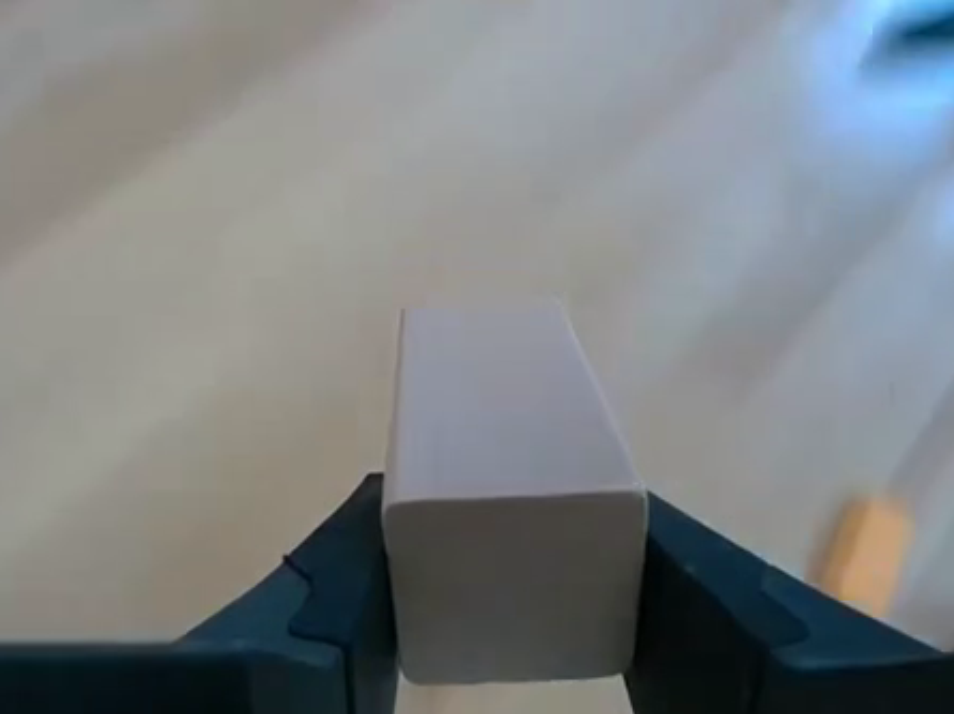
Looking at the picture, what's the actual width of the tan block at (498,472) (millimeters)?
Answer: 31 mm
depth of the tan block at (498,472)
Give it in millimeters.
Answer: 84 mm
